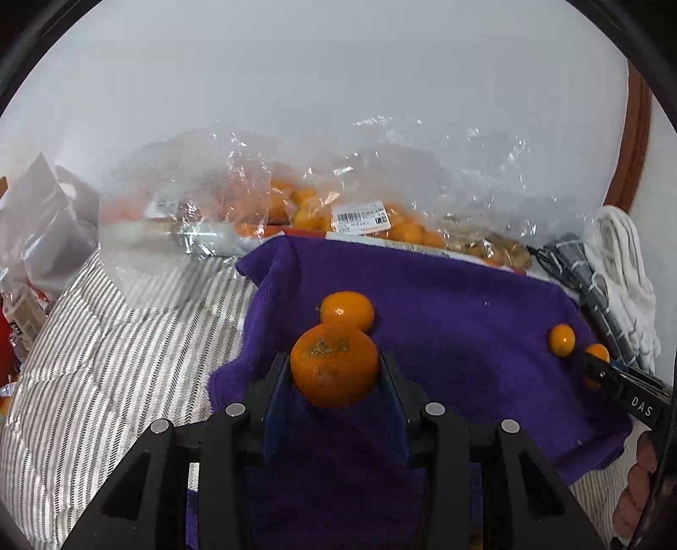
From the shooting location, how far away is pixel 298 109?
10.12 inches

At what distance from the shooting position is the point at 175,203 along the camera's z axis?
0.206m

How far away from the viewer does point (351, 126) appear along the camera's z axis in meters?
0.268

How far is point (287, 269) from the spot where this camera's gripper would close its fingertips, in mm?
79

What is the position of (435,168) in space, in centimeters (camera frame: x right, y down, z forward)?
(12.5, -15.4, 27.7)

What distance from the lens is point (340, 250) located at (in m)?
0.205

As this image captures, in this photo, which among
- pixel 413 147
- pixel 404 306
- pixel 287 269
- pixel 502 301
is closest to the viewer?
pixel 287 269

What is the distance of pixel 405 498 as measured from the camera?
10.1 centimetres

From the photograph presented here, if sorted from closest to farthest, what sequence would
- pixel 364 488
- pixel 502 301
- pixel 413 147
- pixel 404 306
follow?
pixel 364 488 < pixel 404 306 < pixel 502 301 < pixel 413 147

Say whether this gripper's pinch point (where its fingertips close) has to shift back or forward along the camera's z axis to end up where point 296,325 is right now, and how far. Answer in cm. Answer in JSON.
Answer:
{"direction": "forward", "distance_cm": 3.8}

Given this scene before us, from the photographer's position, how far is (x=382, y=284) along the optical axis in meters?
0.213

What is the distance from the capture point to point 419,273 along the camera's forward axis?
217 millimetres

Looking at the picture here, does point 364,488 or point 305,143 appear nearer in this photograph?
point 364,488

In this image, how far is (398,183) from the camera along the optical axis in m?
0.274

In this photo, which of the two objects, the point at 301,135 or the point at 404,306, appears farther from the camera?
the point at 301,135

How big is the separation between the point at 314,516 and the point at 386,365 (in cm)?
8.4

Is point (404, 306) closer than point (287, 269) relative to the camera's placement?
No

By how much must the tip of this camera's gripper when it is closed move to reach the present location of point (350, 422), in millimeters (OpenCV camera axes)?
(9, 38, 4)

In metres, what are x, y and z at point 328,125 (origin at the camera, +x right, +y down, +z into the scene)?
(-0.007, -0.204, 0.268)

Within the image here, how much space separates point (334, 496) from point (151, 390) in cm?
12.7

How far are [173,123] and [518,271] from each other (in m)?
0.472

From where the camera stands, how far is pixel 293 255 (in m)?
0.193

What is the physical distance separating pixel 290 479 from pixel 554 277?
0.392 m

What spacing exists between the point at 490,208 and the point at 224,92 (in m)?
0.366

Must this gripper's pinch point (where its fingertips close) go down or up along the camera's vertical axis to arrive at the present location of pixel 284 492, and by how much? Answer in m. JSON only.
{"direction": "down", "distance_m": 0.060}

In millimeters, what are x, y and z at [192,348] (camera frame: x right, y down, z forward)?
(-98, 38, 158)
